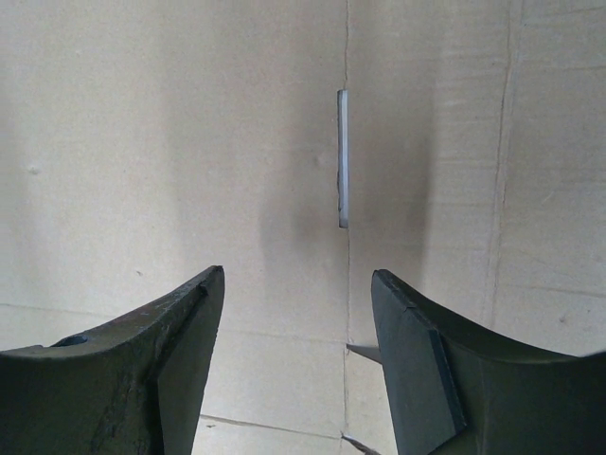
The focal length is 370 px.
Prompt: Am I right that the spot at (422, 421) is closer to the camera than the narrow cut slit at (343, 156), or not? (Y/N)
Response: Y

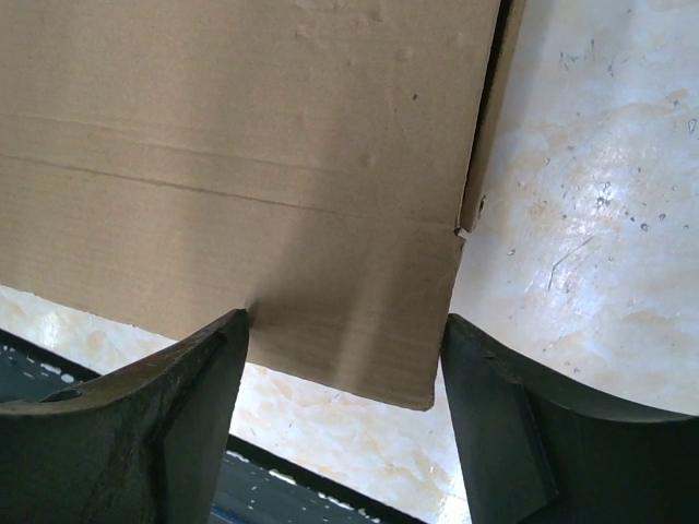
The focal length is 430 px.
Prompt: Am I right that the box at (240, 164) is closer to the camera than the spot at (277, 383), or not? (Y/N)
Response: Y

